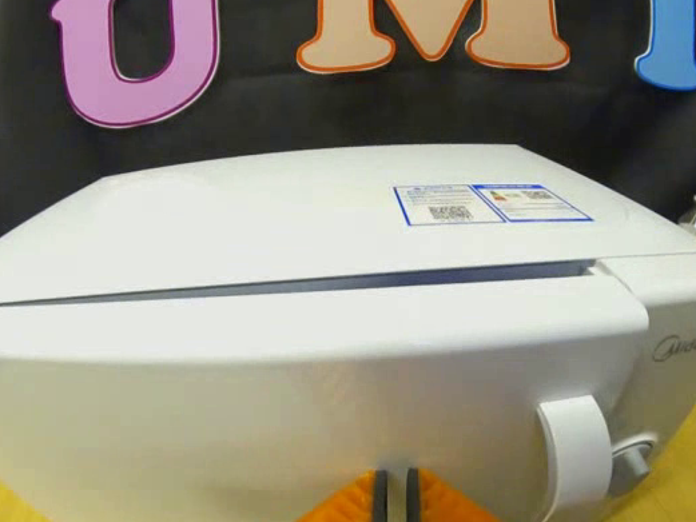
The camera's distance to the microwave oven at pixel (291, 341) comes out to eleven centimetres.
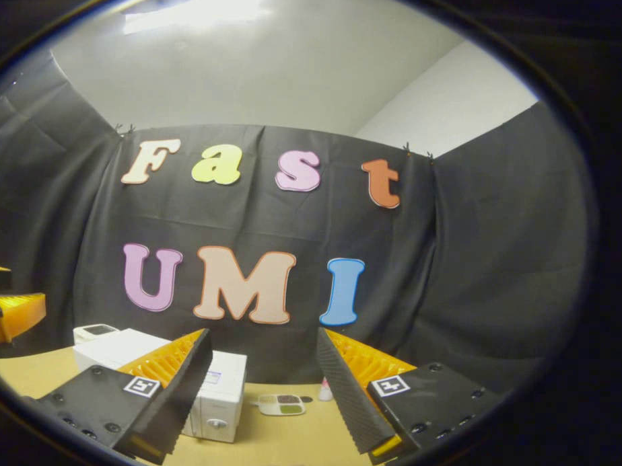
The camera's distance to the point at (213, 335) comes out to sixty-five centimetres.
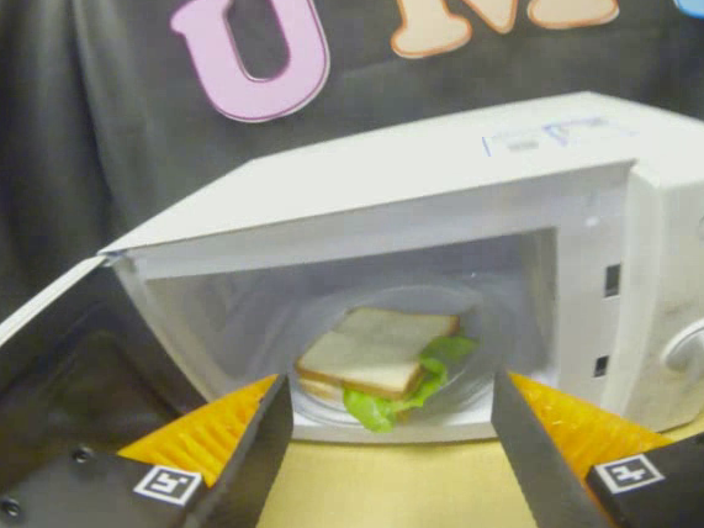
The camera's distance to the sandwich at pixel (377, 352) comes out to thirty-two centimetres.
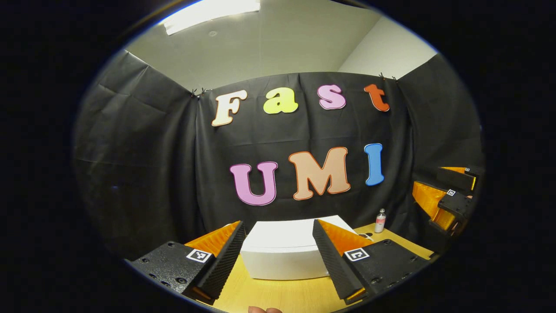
The camera's distance to the point at (280, 81) comes out to eighty-nine centimetres.
